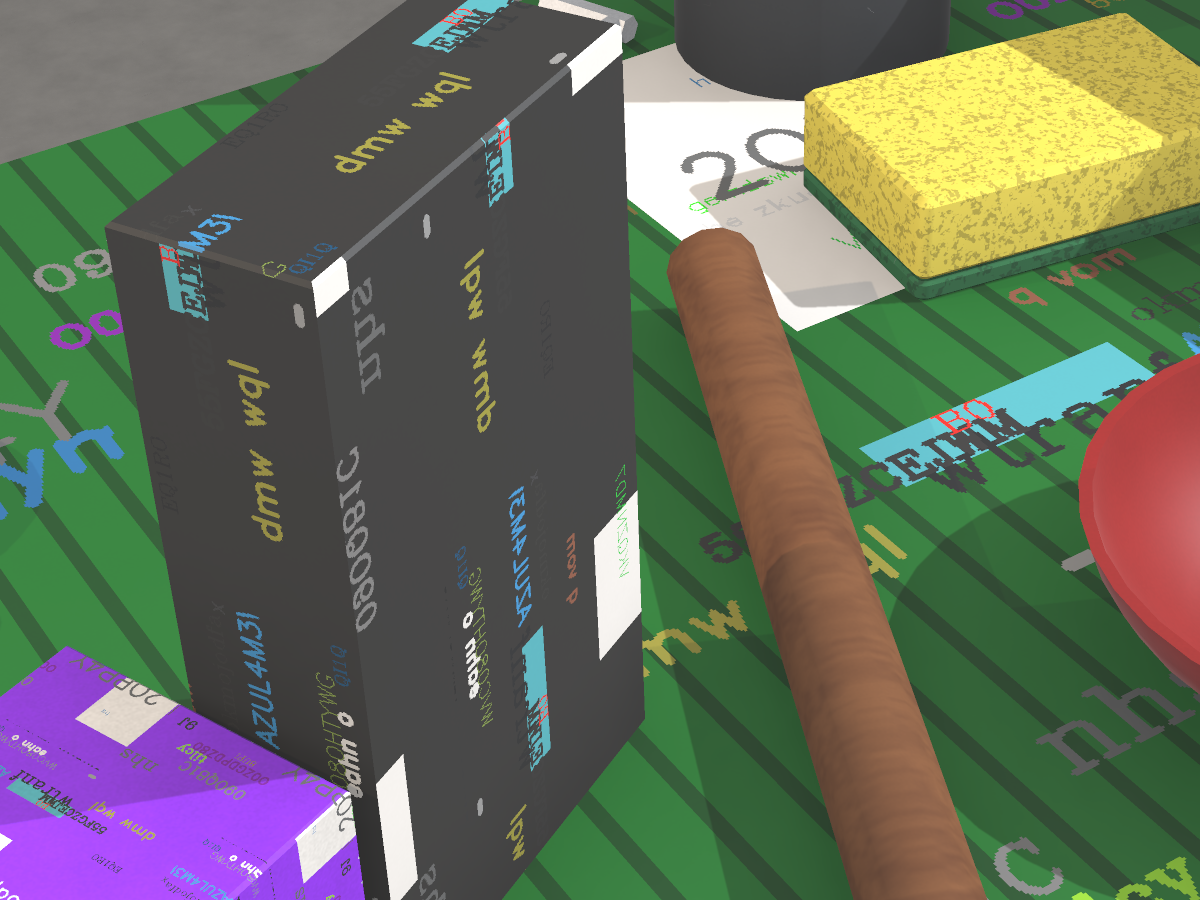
Q1. How far away from the viewer does the sponge at (1010, 153) sit? Answer in a sentence.
A1. Its depth is about 66.5 cm.

Q2. What's the z-distance of the spot at pixel (489, 759) from the camera? Answer in a sentence.
A2. It's 47.2 cm away.

Q3. How far off is the spot at pixel (1109, 502) from whoever took this picture? Tell me briefly.
A3. Close to 54.6 cm.

Q4. Along the viewing direction, how far away is the spot at pixel (794, 336)? Tell me briefly.
A4. 65.4 cm or so.

